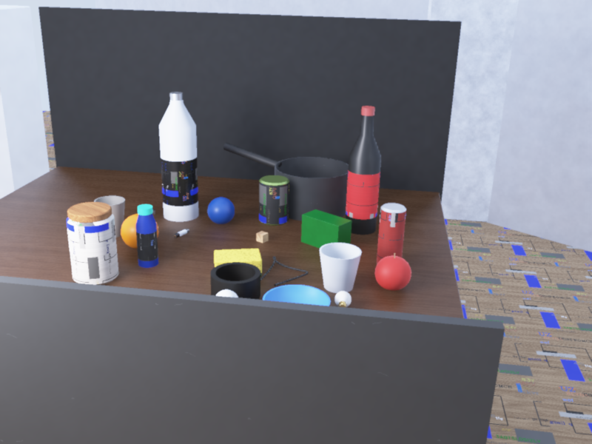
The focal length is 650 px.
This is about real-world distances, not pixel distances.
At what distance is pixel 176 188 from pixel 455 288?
706 mm

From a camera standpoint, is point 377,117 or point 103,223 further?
point 377,117

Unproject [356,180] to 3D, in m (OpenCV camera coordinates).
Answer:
(0.141, -0.098, 1.511)

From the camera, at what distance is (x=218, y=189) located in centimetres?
185.5

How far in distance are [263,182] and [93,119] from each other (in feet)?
2.300

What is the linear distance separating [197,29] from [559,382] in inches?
65.87

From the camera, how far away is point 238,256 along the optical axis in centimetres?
132.7

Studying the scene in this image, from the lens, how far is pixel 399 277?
1.247 m

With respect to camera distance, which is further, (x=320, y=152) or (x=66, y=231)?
(x=320, y=152)

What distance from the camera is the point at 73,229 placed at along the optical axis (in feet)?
4.017

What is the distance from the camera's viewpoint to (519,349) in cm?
243.2

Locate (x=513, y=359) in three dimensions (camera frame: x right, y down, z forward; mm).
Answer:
(800, 504, 2369)

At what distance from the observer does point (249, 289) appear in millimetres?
1202

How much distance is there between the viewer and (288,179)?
62.69 inches

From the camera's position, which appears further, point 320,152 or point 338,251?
point 320,152

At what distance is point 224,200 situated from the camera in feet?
5.145

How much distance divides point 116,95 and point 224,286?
974 mm
